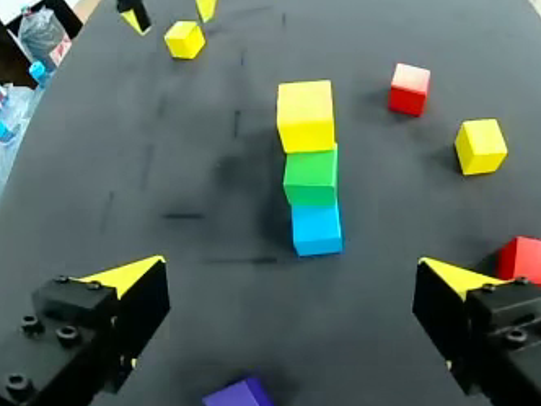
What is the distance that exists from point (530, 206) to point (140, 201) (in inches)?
12.54

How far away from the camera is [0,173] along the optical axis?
92.8cm

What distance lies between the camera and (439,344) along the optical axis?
0.278 ft

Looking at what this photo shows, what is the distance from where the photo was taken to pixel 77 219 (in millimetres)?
287

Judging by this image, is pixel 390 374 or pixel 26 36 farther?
pixel 26 36

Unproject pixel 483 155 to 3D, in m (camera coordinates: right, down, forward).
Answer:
(0.150, -0.028, 0.209)

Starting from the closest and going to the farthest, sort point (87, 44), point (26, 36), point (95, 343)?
point (95, 343), point (87, 44), point (26, 36)

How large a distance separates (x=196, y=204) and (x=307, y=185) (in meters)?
0.112

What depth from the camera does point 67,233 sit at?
28.2cm

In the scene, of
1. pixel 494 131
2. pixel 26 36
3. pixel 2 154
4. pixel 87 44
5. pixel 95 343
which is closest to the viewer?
pixel 95 343

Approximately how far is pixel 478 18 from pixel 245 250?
1.175ft

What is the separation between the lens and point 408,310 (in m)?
0.206

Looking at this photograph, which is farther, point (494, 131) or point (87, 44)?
point (87, 44)

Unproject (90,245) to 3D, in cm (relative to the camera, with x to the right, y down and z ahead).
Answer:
(-15.7, 4.3, 27.2)

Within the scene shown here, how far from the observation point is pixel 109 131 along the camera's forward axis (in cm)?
32.7

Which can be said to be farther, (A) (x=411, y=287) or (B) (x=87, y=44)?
(B) (x=87, y=44)

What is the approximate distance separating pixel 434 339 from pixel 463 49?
318 millimetres

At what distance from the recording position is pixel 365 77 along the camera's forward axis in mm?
294

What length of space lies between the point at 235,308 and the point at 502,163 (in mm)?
233

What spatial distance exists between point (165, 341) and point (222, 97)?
224mm

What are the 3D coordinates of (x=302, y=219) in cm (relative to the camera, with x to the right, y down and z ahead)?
(2.0, 1.0, 21.4)

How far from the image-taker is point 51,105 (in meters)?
0.377

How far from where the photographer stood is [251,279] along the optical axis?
23.7 cm
